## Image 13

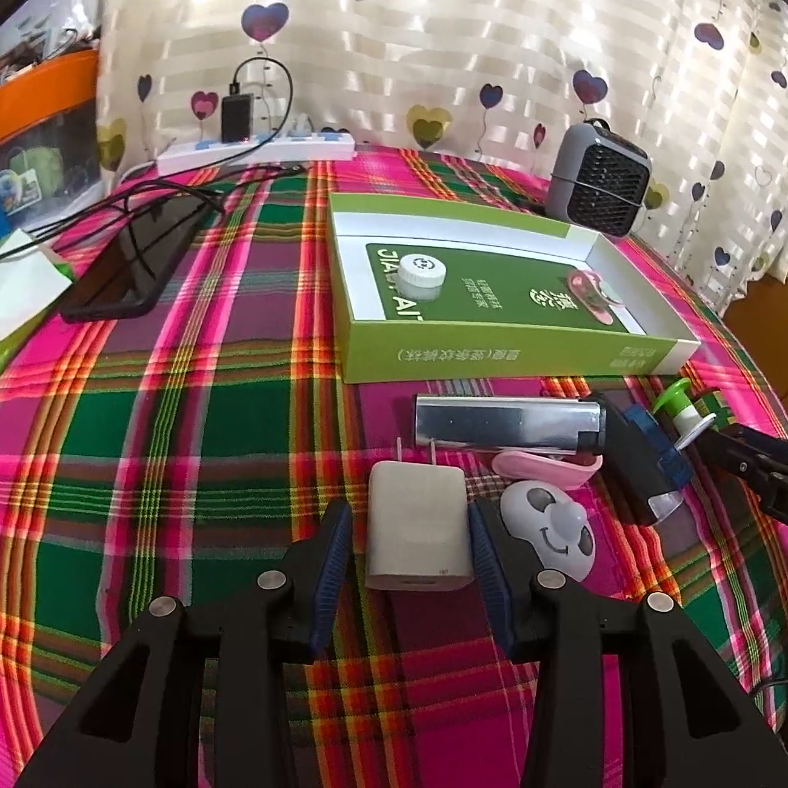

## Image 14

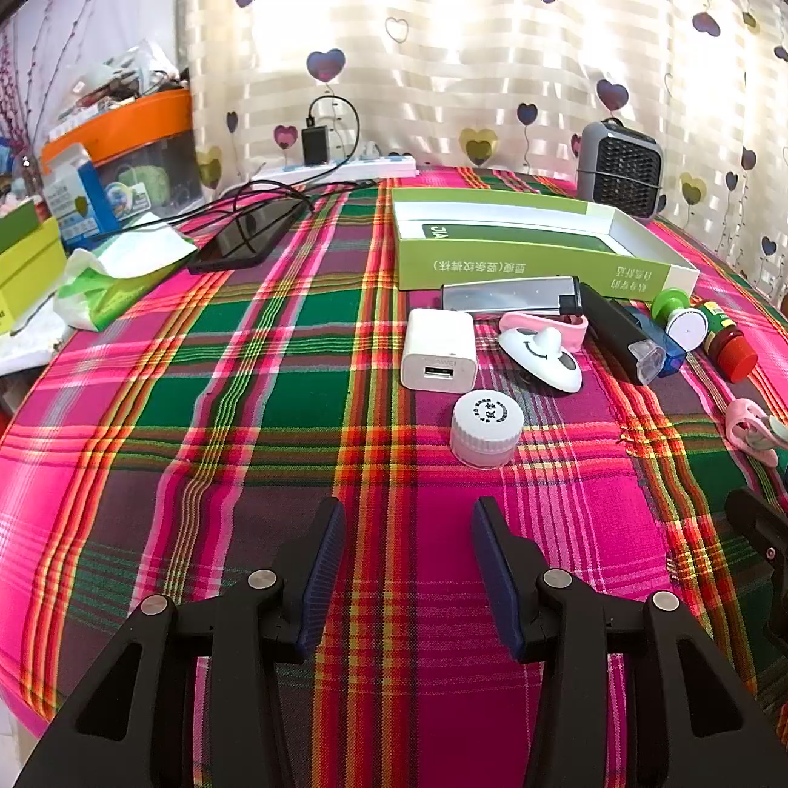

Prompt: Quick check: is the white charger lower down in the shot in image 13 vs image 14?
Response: Yes

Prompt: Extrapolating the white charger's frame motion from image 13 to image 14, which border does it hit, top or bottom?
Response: Top

